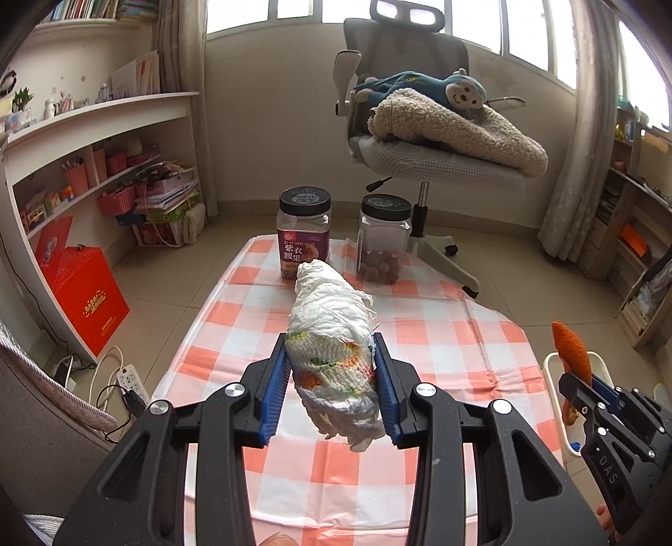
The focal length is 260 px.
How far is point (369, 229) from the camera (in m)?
0.456
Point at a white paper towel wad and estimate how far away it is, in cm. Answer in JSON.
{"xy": [330, 340], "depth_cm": 9.8}
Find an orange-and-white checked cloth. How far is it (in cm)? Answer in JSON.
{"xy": [311, 489], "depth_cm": 22.0}
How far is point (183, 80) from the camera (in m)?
0.834
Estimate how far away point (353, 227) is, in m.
1.307
